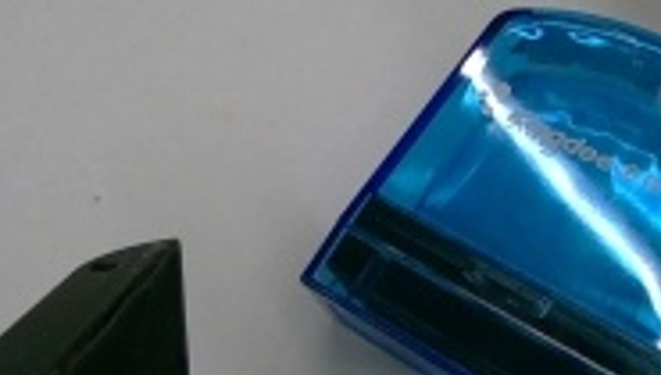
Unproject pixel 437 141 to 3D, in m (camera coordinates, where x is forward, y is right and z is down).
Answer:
(0.114, 0.016, -0.007)

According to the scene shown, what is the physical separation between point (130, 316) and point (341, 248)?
0.126 ft

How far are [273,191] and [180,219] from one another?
1.8 centimetres

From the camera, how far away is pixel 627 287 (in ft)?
0.325

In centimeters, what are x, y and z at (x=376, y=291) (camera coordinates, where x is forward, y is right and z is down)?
(10.7, 0.7, 1.4)

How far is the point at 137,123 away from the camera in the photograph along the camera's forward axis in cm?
15.4

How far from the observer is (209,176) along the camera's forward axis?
0.145m

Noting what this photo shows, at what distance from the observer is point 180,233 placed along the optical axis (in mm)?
142

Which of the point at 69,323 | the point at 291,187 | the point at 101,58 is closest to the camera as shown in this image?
the point at 69,323

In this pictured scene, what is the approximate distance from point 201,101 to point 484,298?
7.3cm

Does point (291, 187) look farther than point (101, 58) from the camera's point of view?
No

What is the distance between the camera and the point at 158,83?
0.512 ft

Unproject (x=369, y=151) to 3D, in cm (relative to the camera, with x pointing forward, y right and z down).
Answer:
(13.9, 0.7, -0.6)

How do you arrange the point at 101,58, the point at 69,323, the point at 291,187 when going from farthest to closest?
the point at 101,58
the point at 291,187
the point at 69,323

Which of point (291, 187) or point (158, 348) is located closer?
point (158, 348)

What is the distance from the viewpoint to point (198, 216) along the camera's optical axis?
0.468ft

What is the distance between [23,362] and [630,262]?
2.91 inches

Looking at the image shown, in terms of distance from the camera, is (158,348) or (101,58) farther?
(101,58)

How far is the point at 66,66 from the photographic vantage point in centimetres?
16.4

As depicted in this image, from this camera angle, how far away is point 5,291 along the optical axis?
14.7 cm

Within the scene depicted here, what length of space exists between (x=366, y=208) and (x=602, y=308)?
3.5cm

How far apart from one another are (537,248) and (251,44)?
0.075m

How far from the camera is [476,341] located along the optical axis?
101 millimetres
